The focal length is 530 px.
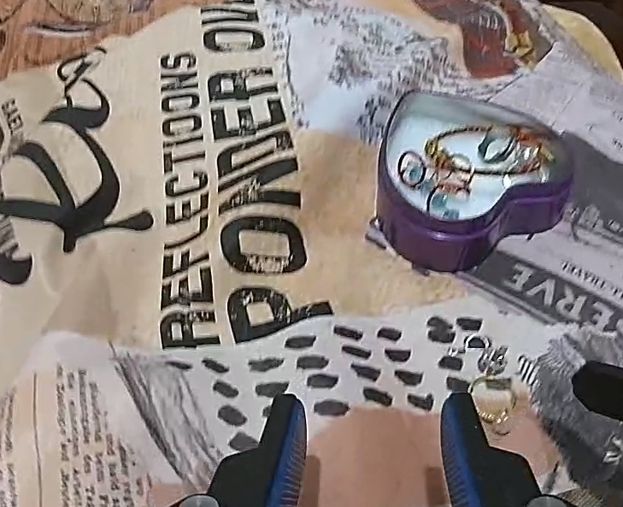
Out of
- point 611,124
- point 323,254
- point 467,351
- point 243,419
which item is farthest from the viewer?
point 611,124

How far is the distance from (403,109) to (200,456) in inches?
7.97

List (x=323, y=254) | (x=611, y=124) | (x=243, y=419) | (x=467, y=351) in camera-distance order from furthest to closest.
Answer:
(x=611, y=124), (x=323, y=254), (x=467, y=351), (x=243, y=419)

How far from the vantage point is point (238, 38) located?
33.1cm

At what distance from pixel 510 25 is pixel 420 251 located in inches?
12.68

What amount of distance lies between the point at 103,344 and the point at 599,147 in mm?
291

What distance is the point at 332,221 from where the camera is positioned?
0.836ft

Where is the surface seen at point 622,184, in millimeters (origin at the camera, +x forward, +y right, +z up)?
(265, 179, 42)

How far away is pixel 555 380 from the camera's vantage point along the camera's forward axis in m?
0.19

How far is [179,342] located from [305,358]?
4.9 cm

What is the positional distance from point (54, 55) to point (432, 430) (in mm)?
428

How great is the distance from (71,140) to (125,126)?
3.3 cm

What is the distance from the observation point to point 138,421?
0.513 ft

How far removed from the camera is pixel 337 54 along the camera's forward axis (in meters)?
0.32

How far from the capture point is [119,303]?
0.666 ft

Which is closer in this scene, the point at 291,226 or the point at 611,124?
the point at 291,226

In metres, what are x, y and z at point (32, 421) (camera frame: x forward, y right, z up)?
(0.147, -0.092, -0.053)

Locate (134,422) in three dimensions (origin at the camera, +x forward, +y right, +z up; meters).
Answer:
(0.156, -0.058, -0.053)

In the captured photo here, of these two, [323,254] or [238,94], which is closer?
[323,254]

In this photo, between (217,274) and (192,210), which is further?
(192,210)

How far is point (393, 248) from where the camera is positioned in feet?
0.81

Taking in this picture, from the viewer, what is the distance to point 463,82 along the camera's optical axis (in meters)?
0.35

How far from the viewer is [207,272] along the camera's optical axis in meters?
0.21
